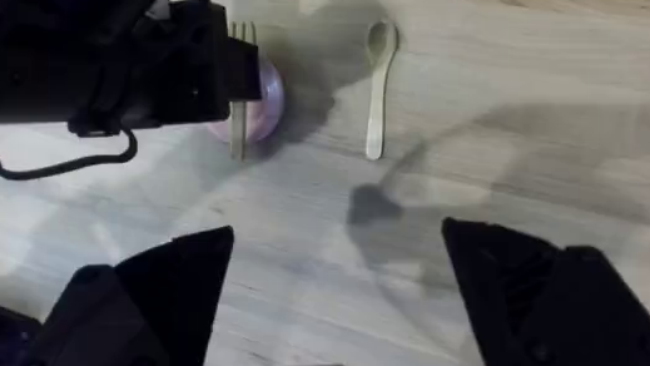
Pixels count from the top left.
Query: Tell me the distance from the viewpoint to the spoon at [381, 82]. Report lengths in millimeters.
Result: About 366 mm from the camera.
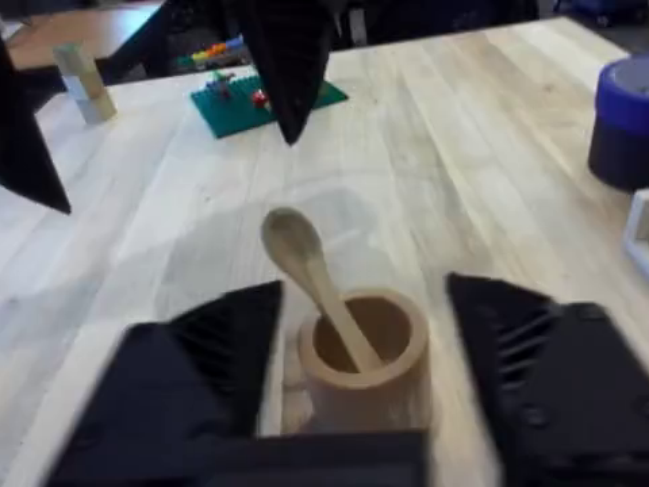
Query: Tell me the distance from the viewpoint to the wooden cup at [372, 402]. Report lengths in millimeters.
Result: About 207 mm from the camera.
